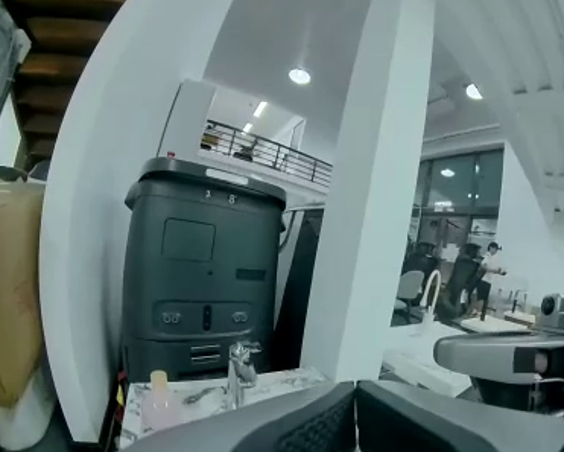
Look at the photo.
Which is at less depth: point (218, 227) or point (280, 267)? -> Point (218, 227).
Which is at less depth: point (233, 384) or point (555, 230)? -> Point (233, 384).
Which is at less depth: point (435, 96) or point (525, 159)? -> Point (525, 159).
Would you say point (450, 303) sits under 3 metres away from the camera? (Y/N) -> Y.
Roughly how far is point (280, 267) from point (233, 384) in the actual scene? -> 0.89 metres.
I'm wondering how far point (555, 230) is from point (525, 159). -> 2.58 metres.
